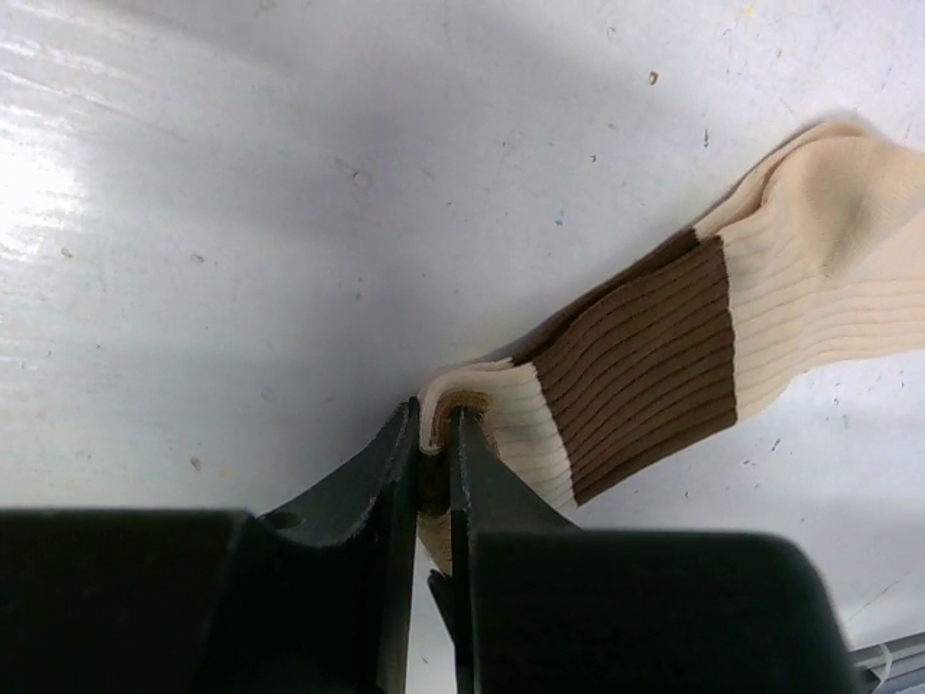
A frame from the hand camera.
Question: The sock: still ahead of the fingertips after they advance 0.1 m in the direction they face?
Answer: no

Question: What's the left-right separation from the fingertips to the sock?
Answer: 0.112 m right

